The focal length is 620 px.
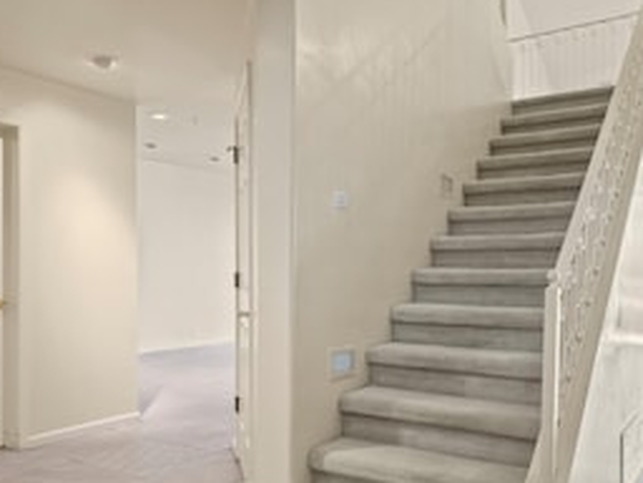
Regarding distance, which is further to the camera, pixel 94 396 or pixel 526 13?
pixel 526 13

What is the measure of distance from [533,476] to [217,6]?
2.53 metres

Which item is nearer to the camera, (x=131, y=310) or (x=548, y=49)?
(x=131, y=310)

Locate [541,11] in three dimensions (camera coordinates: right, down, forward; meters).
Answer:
(2.19, -2.30, 6.67)

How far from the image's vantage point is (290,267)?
2.65 meters

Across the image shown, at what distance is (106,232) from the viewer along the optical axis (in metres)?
4.62

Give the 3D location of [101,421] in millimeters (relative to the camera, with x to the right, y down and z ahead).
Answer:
(-1672, 1364, 4510)

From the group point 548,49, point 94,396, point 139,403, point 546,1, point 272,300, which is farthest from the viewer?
point 548,49

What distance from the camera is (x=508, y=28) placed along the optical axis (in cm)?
595

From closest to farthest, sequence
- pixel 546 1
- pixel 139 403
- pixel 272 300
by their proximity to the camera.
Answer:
pixel 272 300
pixel 139 403
pixel 546 1

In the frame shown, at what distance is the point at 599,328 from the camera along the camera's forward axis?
2330mm

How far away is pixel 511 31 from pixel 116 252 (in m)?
4.43

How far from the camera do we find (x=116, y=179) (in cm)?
470

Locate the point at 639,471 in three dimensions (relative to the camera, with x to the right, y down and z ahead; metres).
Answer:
(1.65, 1.22, 3.32)

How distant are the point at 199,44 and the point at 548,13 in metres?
4.45

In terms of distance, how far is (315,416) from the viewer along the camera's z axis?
2.74 meters

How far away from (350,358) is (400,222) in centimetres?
88

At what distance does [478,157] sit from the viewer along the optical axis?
4600 millimetres

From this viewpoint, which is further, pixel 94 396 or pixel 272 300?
pixel 94 396

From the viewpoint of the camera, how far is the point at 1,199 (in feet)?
13.2

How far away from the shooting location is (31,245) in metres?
4.08

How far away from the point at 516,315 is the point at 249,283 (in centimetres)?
127

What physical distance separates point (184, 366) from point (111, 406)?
10.5 feet
